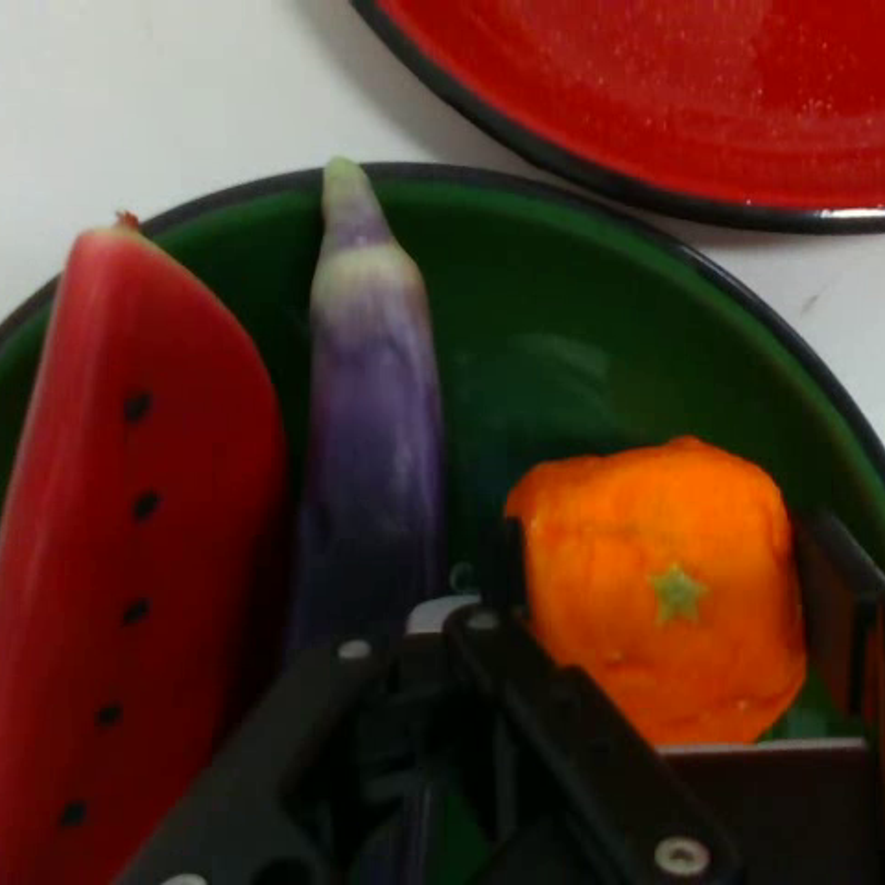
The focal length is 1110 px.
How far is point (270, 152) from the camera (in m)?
0.251
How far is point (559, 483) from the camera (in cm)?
19.1
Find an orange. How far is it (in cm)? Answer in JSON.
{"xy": [662, 611], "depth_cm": 17.8}
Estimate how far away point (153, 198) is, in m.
0.251
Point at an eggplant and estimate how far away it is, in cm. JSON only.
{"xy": [371, 463], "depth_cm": 20.0}
